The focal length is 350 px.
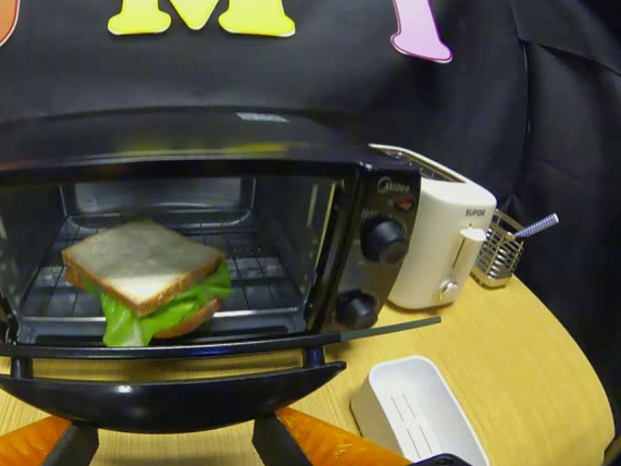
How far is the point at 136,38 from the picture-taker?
1.459 feet

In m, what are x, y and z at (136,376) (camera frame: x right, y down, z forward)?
(-0.126, 0.126, 0.219)

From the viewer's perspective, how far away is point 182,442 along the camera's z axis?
18.1cm

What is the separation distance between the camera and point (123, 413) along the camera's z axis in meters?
0.081

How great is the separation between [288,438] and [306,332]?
0.157 meters

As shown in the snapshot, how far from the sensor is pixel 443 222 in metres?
0.322

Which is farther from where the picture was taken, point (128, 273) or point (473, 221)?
point (473, 221)

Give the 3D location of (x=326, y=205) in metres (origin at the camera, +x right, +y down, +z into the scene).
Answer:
(0.012, -0.021, 0.236)

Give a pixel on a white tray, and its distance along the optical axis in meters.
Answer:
(414, 414), 0.233 meters

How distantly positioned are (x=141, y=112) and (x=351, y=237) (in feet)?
1.479

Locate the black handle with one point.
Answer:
[164, 400]

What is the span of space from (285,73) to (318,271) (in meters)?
0.476

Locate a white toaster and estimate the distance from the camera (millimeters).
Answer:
(437, 238), 330 millimeters

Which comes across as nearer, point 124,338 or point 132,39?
point 124,338

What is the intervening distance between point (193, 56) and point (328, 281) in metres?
0.491

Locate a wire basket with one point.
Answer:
[501, 244]

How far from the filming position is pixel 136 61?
0.460 metres

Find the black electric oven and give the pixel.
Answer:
(187, 233)

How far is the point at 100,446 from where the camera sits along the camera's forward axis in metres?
0.156

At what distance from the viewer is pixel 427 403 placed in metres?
0.234

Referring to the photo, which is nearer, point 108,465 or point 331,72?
point 108,465

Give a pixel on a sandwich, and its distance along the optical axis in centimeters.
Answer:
(145, 281), 20.7 centimeters

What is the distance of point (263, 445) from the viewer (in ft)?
0.391
